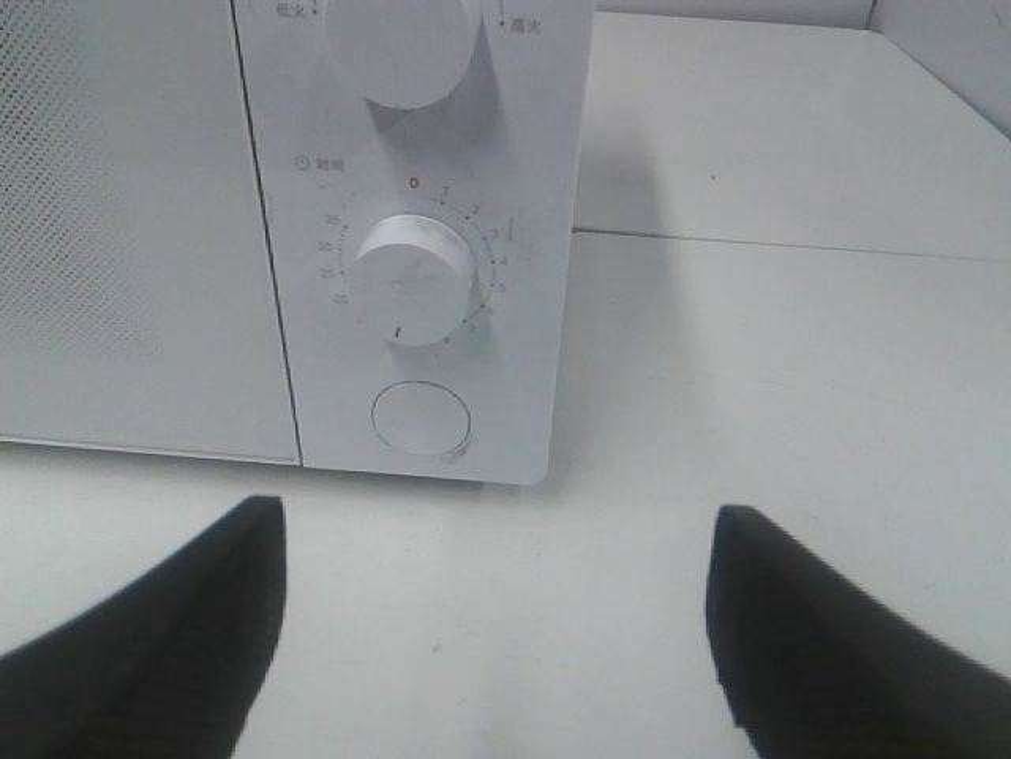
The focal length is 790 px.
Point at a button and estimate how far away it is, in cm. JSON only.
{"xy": [422, 418], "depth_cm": 27.9}
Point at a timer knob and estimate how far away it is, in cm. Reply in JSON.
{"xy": [414, 269], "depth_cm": 22.7}
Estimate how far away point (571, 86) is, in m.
0.210
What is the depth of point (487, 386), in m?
0.270
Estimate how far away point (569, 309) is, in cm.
42.3
